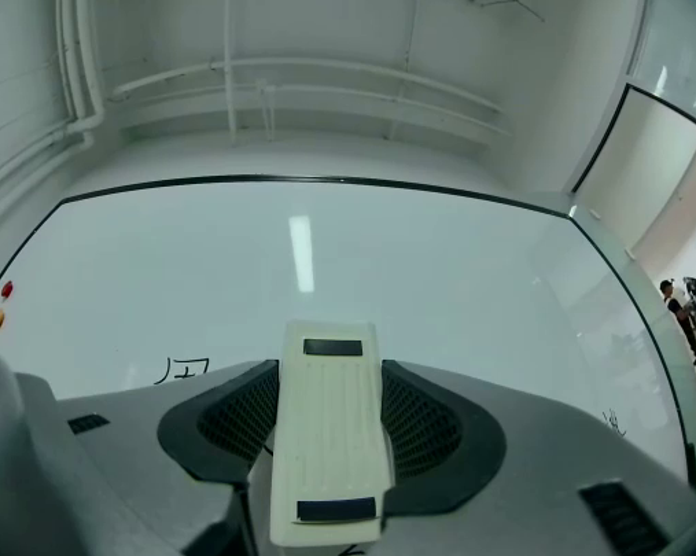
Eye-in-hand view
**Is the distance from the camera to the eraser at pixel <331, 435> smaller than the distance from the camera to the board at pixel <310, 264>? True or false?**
true

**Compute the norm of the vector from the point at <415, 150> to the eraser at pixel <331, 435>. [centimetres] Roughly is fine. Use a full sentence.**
Between the point at <415, 150> and the eraser at pixel <331, 435>, the distance is 211 cm.

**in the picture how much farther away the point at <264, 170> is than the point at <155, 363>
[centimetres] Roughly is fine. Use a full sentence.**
The distance from the camera to the point at <264, 170> exceeds that to the point at <155, 363> by 93 cm.

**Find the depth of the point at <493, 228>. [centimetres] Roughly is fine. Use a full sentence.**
Relative to the camera, the point at <493, 228> sits at a depth of 25 cm.

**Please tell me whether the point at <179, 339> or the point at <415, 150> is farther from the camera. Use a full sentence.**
Given the point at <179, 339> and the point at <415, 150>, the farther one from the lens is the point at <415, 150>.

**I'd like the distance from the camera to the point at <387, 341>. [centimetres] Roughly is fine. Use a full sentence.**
The point at <387, 341> lies at roughly 14 cm from the camera.

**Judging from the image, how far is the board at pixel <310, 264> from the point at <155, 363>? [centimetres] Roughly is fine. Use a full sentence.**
The point at <155, 363> lies at a distance from the board at pixel <310, 264> of about 14 cm.

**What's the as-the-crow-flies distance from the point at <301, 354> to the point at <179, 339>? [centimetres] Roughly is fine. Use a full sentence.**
The point at <179, 339> lies at a distance from the point at <301, 354> of about 10 cm.

